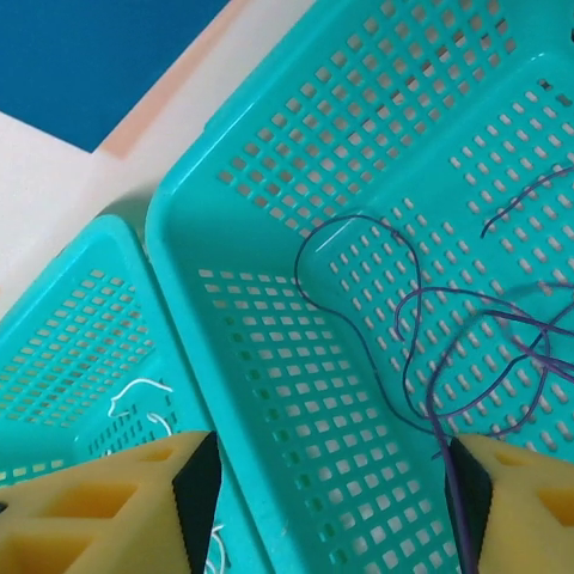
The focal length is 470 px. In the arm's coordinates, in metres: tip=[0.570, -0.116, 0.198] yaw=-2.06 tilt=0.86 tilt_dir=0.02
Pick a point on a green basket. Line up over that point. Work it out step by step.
Green basket: pixel (415, 113)
Going straight down, the gripper lands at: (501, 428)
Offset right in the image ≈ -0.025 m
Offset up in the image ≈ 0.173 m
Image right, in the arm's axes = (cos(yaw), sin(yaw)) = (cos(-2.06), sin(-2.06)) = (-0.470, -0.883)
Image up, in the arm's axes = (-sin(yaw), cos(yaw)) = (0.883, -0.470)
Move = offset right × image right + offset up × image up = -0.025 × (-0.470, -0.883) + 0.173 × (0.883, -0.470) = (0.165, -0.059) m
New position = tip + move = (0.570, -0.116) + (0.165, -0.059) = (0.735, -0.175) m
Length of the move = √(0.165² + (-0.059)²) = 0.175 m
Lined up to begin with (within 0.02 m)? 0.175 ≥ 0.02, so no
